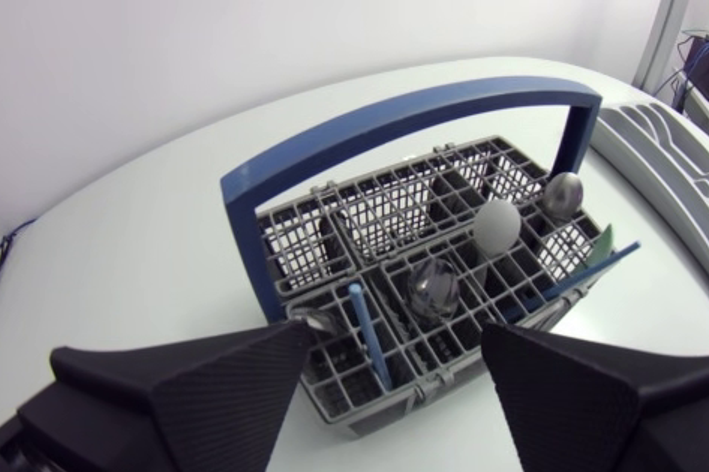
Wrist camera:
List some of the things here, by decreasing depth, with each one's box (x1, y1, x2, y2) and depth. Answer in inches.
- metal spoon: [541, 172, 583, 223]; 8.2 in
- gray dishwasher cutlery basket: [222, 76, 601, 435]; 8.0 in
- blue plastic utensil: [504, 241, 640, 321]; 7.3 in
- metal spoon: [406, 258, 460, 324]; 7.0 in
- metal spoon: [288, 307, 345, 337]; 6.6 in

